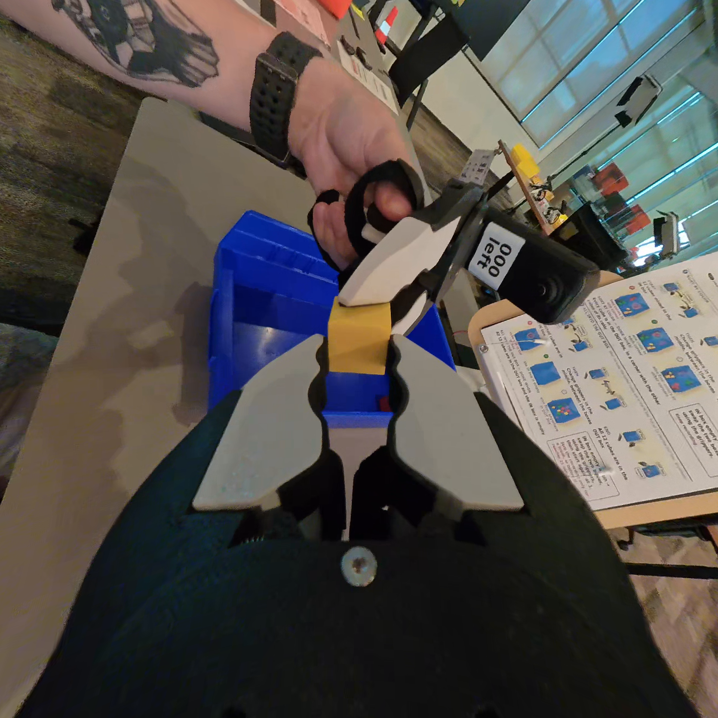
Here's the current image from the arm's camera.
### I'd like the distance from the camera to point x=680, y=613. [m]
2.459 metres or so.

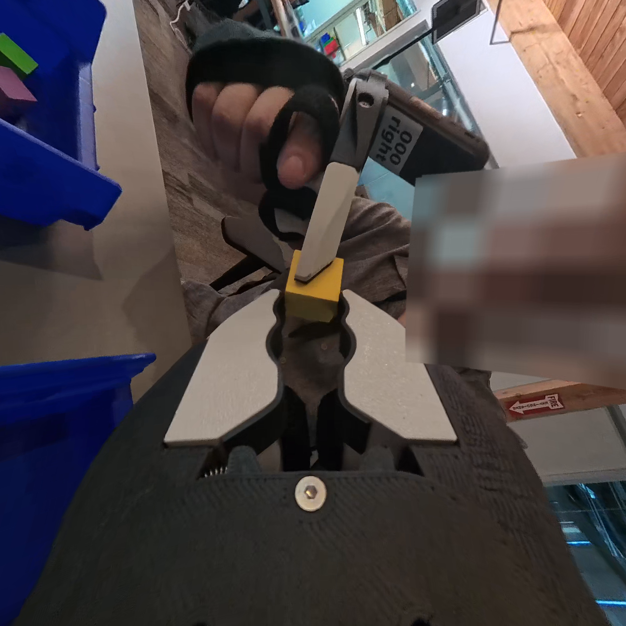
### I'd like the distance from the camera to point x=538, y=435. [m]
2.658 metres or so.

